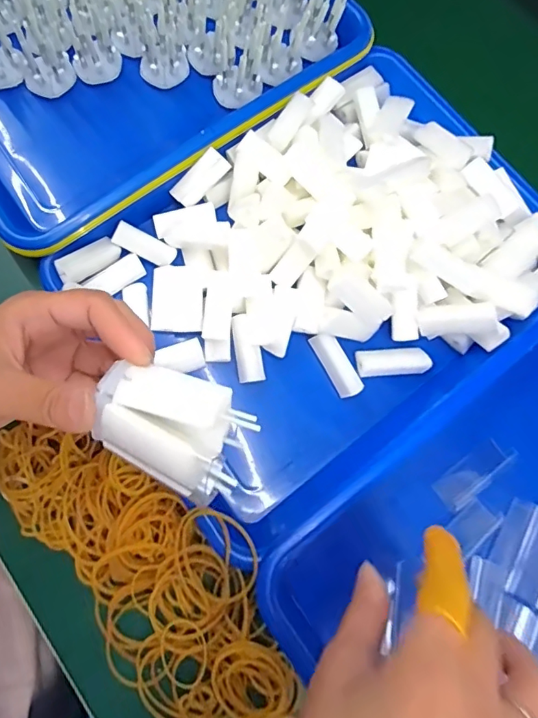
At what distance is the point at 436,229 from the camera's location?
1.142 feet

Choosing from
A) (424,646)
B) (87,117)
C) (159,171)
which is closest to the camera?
(424,646)

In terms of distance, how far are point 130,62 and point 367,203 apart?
22.0 centimetres

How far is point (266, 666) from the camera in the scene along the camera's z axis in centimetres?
31.5

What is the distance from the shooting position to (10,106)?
0.33m

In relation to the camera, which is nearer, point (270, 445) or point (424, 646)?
point (424, 646)

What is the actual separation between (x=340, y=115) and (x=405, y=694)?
0.35 meters

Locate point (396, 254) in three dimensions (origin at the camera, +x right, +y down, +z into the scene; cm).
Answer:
(8.2, -7.6, 33.6)

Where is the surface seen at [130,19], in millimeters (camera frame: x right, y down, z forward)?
(-112, -280, 334)

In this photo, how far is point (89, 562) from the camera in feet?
0.99

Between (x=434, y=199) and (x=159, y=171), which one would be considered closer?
(x=159, y=171)

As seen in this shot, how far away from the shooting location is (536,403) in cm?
38.0

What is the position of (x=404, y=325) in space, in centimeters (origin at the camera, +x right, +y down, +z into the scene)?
(8.8, -3.0, 35.8)

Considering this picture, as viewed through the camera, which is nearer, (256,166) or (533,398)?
(256,166)

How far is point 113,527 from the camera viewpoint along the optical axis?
297 millimetres

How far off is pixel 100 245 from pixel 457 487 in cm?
28.5

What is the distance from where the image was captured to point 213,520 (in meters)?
0.31

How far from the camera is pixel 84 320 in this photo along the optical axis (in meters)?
0.23

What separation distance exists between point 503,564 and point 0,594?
12.05 inches

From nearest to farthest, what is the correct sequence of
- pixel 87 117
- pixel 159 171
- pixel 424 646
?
pixel 424 646 < pixel 159 171 < pixel 87 117

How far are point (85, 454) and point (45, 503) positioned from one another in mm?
36

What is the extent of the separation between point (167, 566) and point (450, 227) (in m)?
0.29

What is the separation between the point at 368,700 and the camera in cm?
24.8
